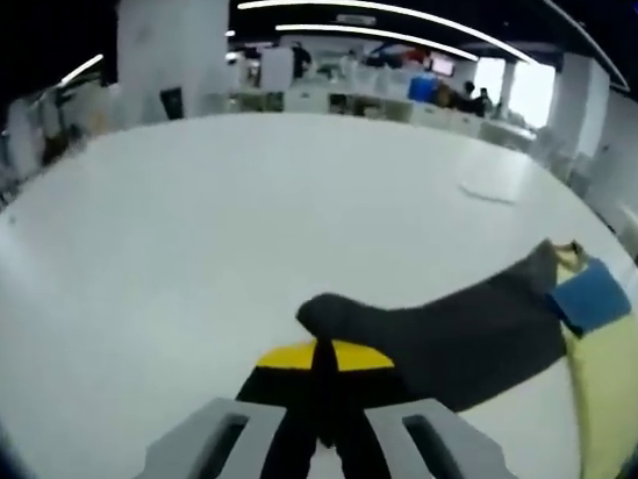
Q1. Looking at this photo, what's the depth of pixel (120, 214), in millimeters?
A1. 318 mm.

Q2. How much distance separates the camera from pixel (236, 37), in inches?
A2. About 201.8 in from the camera.

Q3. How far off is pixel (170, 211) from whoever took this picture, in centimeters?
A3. It's 33.0 cm away.

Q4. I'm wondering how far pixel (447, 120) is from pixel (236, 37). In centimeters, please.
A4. Best guess: 682.9 cm.

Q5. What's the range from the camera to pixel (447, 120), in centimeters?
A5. 191.7 cm.

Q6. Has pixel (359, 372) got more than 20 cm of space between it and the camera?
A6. no

